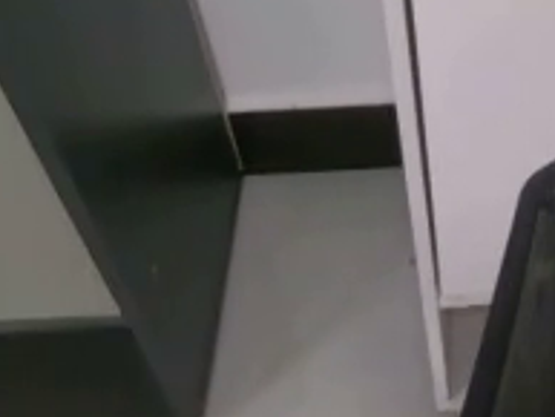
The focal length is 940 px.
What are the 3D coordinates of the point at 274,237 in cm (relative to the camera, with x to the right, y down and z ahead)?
(0.1, 2.5, 85.0)

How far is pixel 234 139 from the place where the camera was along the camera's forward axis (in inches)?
34.43

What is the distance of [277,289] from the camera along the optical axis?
81.0 cm

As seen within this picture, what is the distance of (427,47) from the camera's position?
454 millimetres

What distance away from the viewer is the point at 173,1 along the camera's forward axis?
740mm

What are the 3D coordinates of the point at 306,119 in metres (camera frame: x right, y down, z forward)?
(0.029, -0.078, 0.848)

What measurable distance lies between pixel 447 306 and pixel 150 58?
266mm

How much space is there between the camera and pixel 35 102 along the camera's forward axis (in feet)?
1.704

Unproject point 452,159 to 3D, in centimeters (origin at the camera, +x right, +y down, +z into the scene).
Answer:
(9.5, -2.7, 50.7)

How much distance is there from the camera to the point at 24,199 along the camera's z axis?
568 millimetres

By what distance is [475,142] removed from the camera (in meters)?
0.496

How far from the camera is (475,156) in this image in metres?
0.503

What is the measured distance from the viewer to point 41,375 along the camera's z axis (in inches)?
30.32

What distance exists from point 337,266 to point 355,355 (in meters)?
0.091
